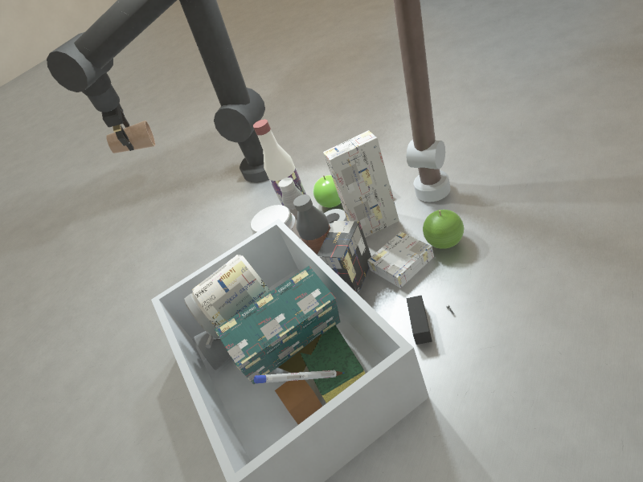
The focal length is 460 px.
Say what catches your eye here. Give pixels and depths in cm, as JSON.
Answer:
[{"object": "sponge", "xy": [335, 360], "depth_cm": 67.5}, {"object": "block", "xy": [298, 399], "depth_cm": 64.0}, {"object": "pen", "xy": [296, 376], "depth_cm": 60.6}]

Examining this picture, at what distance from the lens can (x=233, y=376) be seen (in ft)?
2.493

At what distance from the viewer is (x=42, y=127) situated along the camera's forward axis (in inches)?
86.17

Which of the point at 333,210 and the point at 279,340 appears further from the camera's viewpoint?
the point at 333,210

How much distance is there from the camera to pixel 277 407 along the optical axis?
691mm

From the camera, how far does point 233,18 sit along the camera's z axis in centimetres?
260.2

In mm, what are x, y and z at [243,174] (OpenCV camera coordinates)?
(-205, -173, 1205)

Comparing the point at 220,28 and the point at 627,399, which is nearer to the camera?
the point at 627,399

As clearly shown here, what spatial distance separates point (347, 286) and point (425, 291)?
17.2 cm

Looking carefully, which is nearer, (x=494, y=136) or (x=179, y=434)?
(x=179, y=434)

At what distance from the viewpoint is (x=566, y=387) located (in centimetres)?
58.7

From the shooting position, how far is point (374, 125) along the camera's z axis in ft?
4.018

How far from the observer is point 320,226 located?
789mm

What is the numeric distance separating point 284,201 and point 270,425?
1.406 ft

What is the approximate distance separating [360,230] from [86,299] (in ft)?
2.202

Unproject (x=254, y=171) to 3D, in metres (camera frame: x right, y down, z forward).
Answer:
(-0.170, -0.177, 1.172)

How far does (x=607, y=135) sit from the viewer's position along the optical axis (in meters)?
0.912

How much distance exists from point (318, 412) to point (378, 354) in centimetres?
19.4
